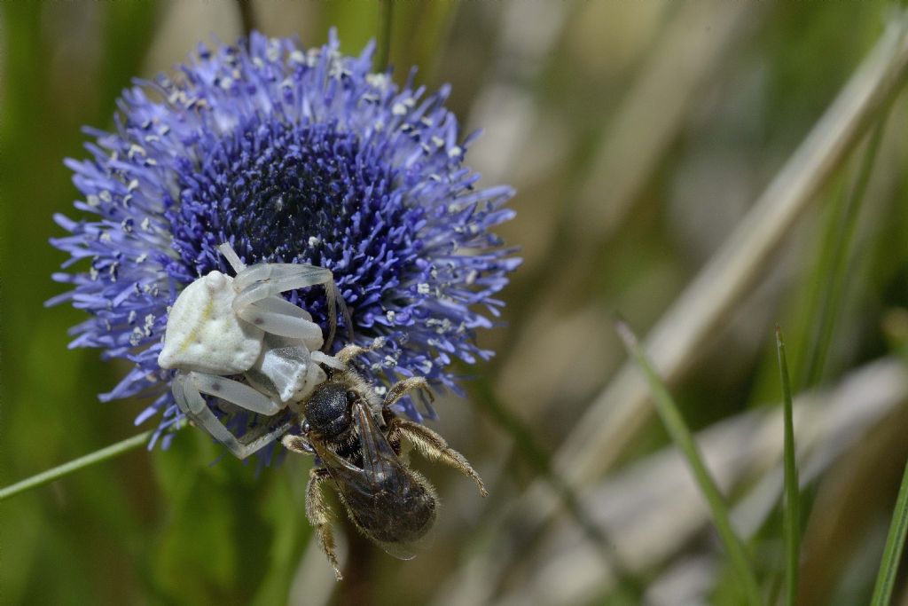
(1) How far apart are the white crab spider located at (x=247, y=345) and the bee located at (x=369, y=460) in real space, point to point?
Solution: 0.3 inches.
(2) please estimate depth for the bee
A. 2.2 inches B. 1.3 inches
Solution: A
(3) which is deeper the point at (x=27, y=91) or the point at (x=209, y=335)
A. the point at (x=209, y=335) B. the point at (x=27, y=91)
Solution: B
(4) In this photo, does the white crab spider lie less than 5 inches from the point the shot was taken from?
A. No B. Yes
Solution: B
(5) how far away is the blue flower head located at (x=285, y=206) from the camera in this shot
A. 0.8 inches B. 2.3 inches C. 1.4 inches
Solution: B
(6) What distance is the point at (x=379, y=208) from the camera at?
A. 1.7 inches B. 2.4 inches
Solution: B
